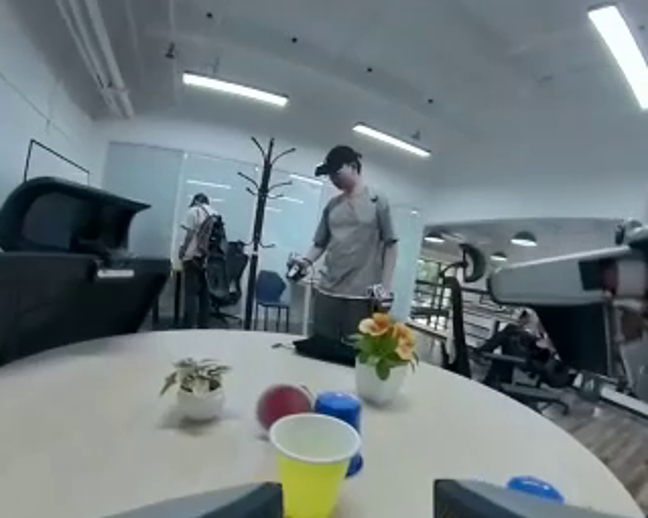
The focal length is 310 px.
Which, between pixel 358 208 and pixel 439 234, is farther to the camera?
pixel 439 234

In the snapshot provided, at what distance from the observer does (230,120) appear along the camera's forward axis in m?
4.56

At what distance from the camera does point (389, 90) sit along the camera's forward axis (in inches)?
169.90

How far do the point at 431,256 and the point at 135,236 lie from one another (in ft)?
16.50

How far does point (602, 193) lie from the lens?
300.8cm

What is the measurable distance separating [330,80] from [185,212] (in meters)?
2.70

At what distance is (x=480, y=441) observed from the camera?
353 millimetres

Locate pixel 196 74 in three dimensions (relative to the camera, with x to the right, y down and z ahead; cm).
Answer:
(-145.0, -213.1, 330.3)

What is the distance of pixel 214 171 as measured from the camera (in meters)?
4.51

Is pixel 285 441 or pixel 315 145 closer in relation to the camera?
pixel 285 441

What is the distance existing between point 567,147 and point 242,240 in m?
4.80

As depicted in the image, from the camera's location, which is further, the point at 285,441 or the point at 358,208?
the point at 358,208

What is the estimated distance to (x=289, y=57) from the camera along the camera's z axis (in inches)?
150.77

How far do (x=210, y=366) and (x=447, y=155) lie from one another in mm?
6048

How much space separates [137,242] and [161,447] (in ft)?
14.99

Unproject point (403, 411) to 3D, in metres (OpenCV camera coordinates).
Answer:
(0.128, 0.247, 0.446)

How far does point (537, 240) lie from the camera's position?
4732 millimetres

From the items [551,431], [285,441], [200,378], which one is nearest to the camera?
[285,441]

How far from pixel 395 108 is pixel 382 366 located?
4.95m

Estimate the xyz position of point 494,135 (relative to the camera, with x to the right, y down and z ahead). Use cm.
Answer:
(271.3, -216.2, 462.2)

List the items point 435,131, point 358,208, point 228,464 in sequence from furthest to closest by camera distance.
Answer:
point 435,131, point 358,208, point 228,464

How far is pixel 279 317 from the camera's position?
4.43 m

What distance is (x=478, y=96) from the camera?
396.1cm
